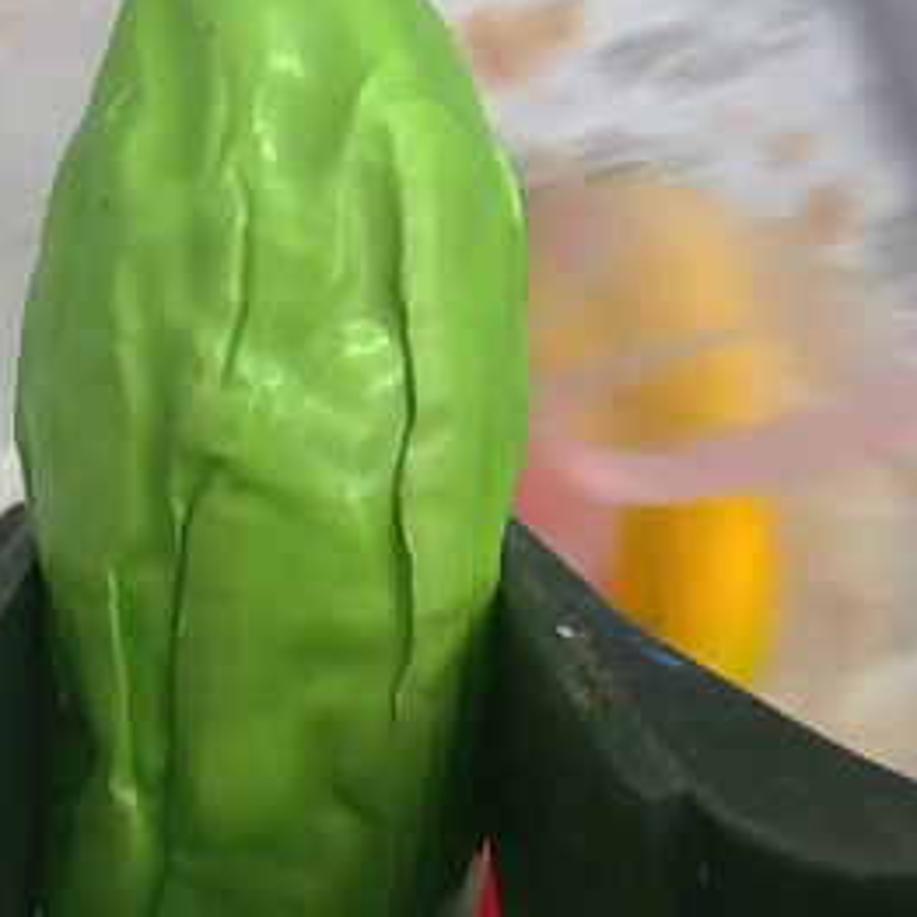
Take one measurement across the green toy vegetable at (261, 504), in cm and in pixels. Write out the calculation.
Real size ~ 4.1 cm
Endpoints: (33, 504), (509, 504)
Apparent size = 509 - 33 = 476 px
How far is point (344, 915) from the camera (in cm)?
11.4
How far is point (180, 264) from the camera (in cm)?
10.8
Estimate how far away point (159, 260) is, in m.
0.108
